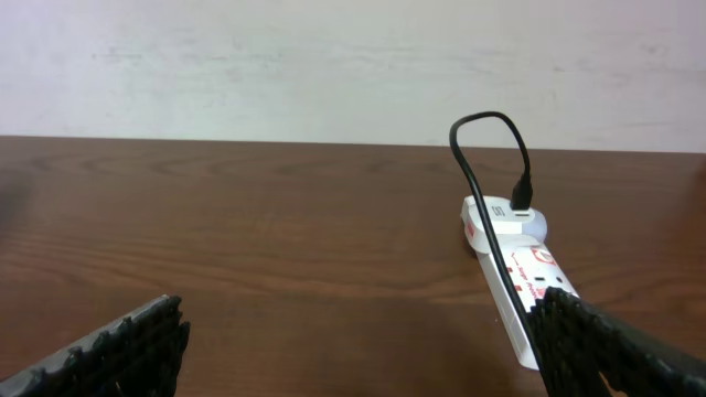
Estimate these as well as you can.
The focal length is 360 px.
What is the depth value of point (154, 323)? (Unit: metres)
Approximately 0.079 metres
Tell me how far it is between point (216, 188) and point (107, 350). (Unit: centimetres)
Approximately 44.2 centimetres
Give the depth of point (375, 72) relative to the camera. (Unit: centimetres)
Approximately 55.8 centimetres
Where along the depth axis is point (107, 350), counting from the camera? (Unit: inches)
Approximately 2.6 inches
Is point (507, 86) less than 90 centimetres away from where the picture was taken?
Yes
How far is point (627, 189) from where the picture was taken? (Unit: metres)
Approximately 0.482 metres
